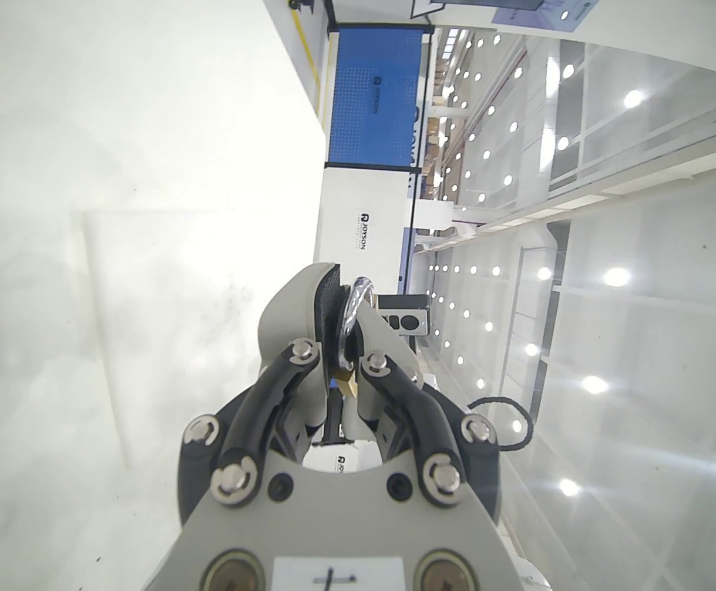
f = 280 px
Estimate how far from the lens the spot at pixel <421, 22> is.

277 centimetres

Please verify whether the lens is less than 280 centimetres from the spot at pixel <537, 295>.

No

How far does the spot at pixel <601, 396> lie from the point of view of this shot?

530 centimetres

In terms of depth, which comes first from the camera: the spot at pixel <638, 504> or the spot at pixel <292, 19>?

The spot at pixel <292, 19>

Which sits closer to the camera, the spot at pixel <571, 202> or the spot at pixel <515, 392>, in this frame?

The spot at pixel <571, 202>

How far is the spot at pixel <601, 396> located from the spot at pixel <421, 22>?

674 centimetres

